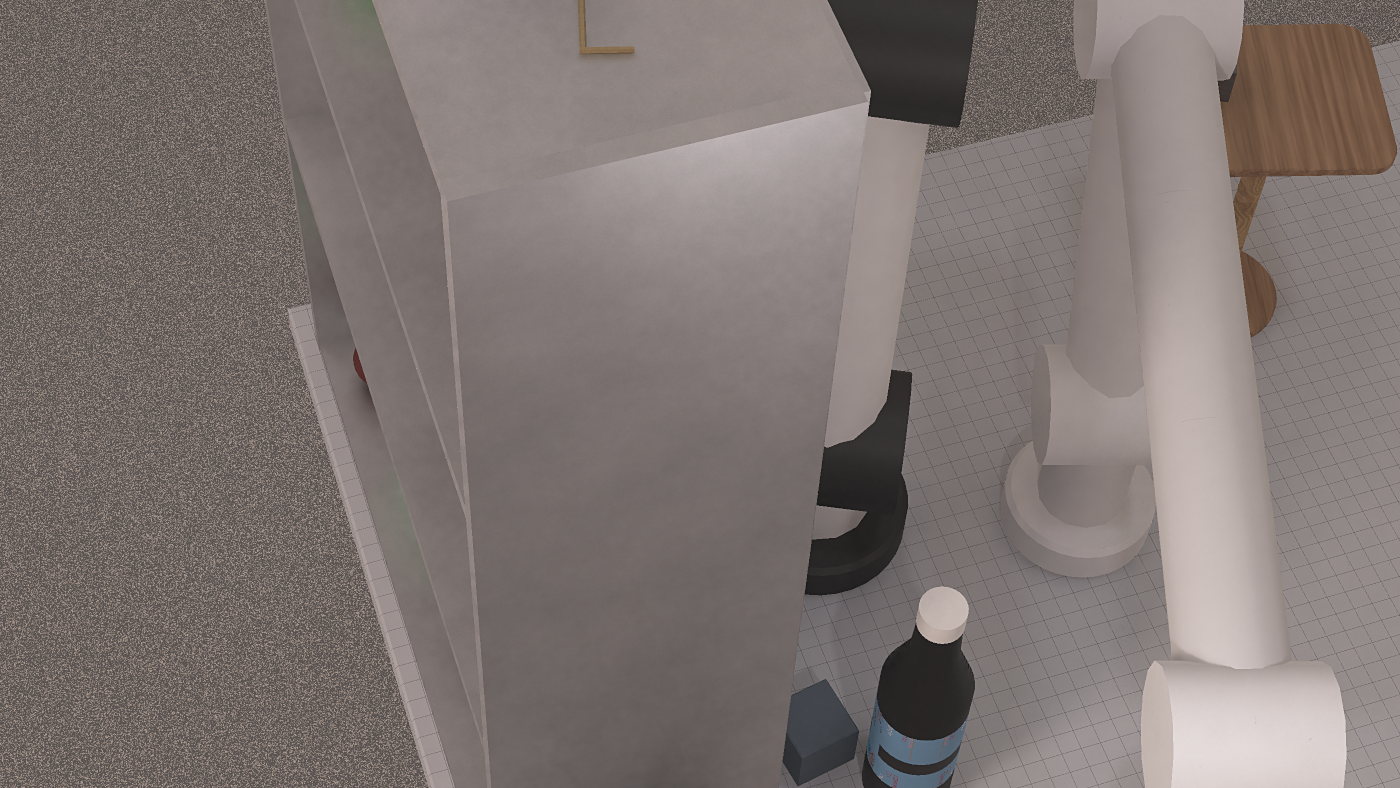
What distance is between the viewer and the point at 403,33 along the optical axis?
1095mm

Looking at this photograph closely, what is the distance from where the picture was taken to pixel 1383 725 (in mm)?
1791

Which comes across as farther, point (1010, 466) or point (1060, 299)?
point (1060, 299)

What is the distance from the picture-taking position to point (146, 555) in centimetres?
291.1

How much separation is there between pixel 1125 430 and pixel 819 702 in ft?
0.89

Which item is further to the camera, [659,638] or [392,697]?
[392,697]

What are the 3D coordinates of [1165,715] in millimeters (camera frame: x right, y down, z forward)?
(240, 166, 1343)

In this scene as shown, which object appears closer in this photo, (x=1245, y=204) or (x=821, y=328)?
(x=821, y=328)

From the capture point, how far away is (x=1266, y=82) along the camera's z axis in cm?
180.9

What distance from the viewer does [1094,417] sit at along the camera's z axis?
1.72m

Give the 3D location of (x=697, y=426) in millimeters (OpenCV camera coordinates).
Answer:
(-1, 16, 1243)

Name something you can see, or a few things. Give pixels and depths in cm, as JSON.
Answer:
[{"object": "bottle", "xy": [922, 700], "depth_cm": 161.5}]

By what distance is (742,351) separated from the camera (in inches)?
47.37

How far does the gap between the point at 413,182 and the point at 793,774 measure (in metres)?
0.57

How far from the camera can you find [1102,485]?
5.862 feet

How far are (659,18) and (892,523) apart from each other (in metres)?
0.78

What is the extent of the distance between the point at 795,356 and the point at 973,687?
0.48m

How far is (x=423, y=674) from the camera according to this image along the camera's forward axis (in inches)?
69.90
